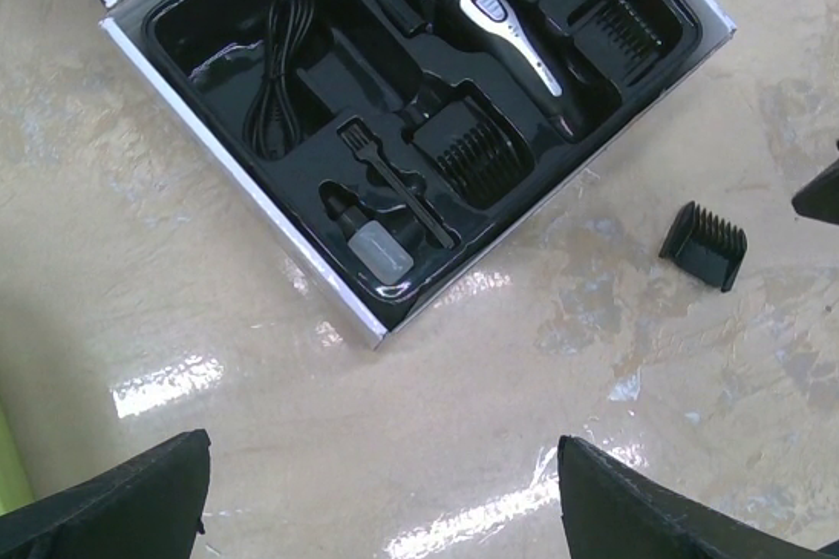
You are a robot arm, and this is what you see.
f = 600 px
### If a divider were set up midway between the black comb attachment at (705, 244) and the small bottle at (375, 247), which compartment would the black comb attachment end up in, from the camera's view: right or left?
Right

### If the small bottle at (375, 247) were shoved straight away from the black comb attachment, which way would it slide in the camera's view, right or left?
Left

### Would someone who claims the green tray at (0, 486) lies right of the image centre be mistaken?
Yes

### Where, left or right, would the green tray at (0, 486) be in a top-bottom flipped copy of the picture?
Left

